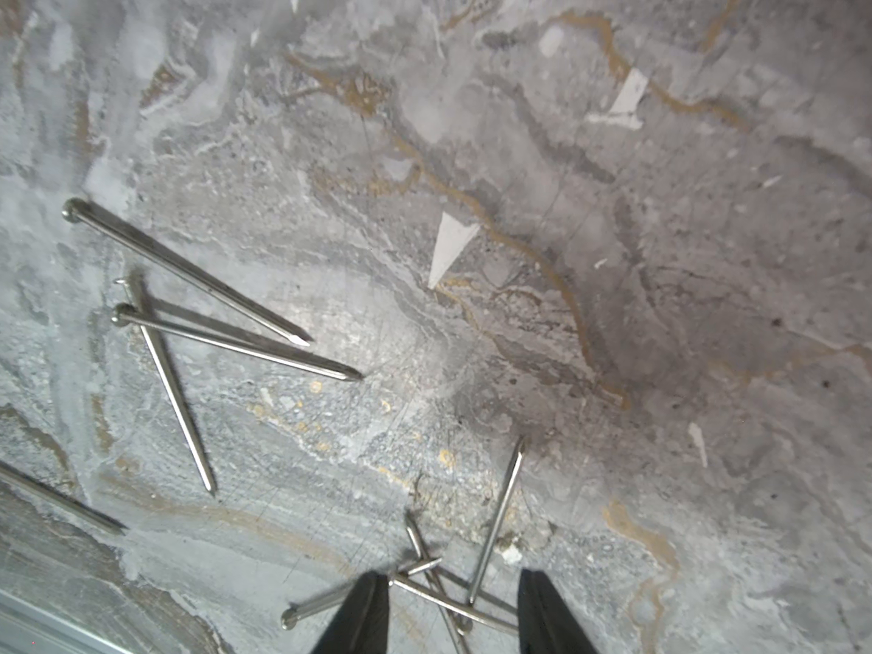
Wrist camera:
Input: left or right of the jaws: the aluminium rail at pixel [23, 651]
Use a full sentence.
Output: To bring the tool in line with the aluminium rail at pixel [23, 651], nudge it left.
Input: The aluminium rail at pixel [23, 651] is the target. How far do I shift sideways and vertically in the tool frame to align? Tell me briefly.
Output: Move 8.8 in to the left and 5.0 in down.
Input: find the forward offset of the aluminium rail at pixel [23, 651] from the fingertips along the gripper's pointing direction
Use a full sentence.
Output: The forward distance from the fingertips along the approach axis to the aluminium rail at pixel [23, 651] is 2.4 in.
